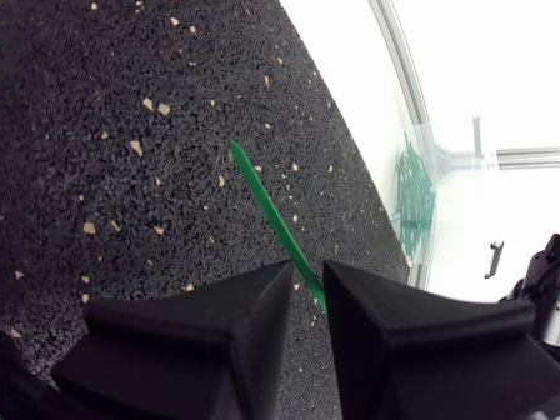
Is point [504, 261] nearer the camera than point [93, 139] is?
no

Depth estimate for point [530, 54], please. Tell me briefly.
13.8 inches, roughly.

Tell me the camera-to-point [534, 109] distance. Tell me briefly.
Somewhere near 17.5 inches.

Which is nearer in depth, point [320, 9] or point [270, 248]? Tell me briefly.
Point [270, 248], I think.

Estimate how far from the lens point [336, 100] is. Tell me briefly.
Close to 10.7 inches.

